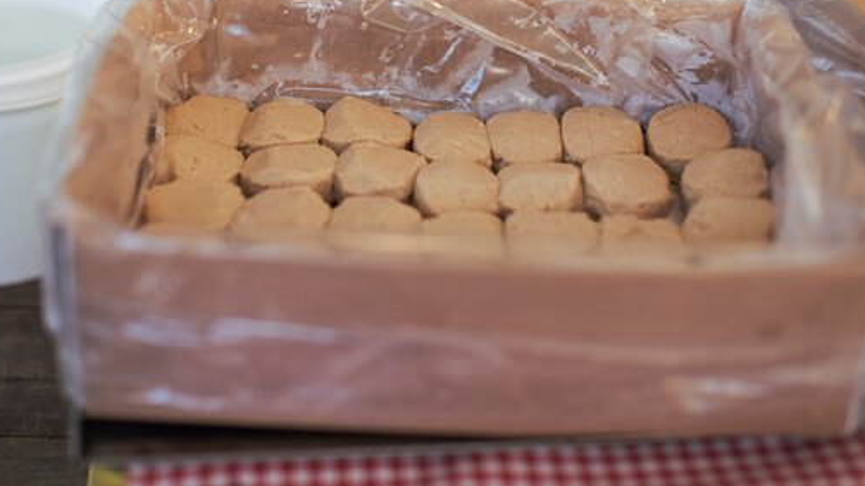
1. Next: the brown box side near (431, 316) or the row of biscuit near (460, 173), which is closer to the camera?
the brown box side
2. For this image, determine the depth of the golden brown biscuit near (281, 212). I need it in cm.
94.5 cm
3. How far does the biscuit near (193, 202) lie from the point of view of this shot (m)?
0.950 m
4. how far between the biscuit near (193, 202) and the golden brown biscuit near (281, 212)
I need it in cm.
4.6 cm
